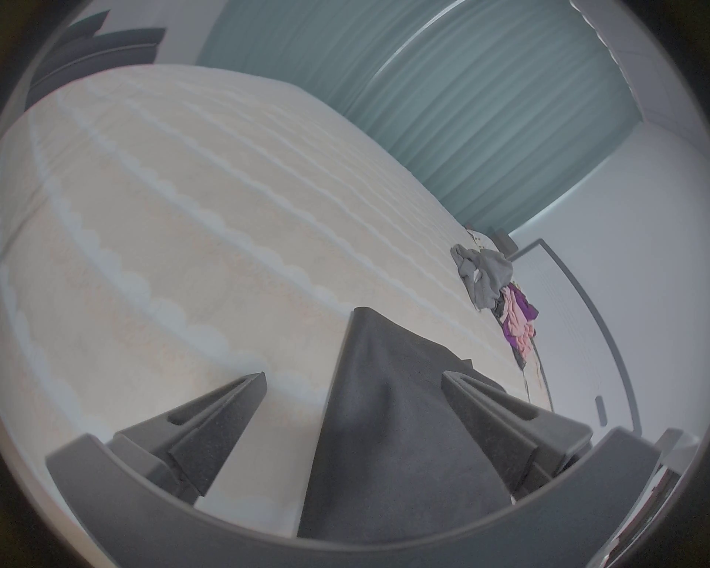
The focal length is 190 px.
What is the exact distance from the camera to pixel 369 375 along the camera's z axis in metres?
0.131

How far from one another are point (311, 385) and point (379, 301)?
0.114 metres

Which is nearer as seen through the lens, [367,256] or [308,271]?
[308,271]

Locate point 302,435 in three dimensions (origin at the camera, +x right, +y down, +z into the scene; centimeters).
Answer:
(-3.1, 9.0, 9.4)

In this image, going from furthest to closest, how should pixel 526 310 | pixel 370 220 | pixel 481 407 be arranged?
pixel 526 310
pixel 370 220
pixel 481 407

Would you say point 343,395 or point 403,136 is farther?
point 403,136

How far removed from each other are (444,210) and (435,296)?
95.8 centimetres

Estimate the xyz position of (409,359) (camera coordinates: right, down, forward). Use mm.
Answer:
(49, 67, 159)

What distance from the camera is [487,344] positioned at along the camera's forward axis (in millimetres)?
360

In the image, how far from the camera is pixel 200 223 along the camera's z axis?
4.72 inches

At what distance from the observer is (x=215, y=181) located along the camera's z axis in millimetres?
144

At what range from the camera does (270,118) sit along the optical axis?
0.288 metres

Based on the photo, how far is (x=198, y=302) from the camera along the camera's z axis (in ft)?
0.318

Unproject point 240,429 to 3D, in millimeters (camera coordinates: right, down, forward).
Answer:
(-48, 62, 62)

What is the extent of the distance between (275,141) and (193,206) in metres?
0.212

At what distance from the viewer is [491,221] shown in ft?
4.690

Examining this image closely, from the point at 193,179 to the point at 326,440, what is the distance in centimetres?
23.4

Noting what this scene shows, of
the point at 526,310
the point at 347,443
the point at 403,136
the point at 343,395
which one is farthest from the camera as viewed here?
the point at 403,136

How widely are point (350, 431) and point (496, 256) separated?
0.551 metres

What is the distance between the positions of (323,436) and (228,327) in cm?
8.9

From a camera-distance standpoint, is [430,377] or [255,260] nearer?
[255,260]

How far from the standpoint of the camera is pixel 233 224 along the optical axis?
13.9cm

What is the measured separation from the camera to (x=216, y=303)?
0.342 feet
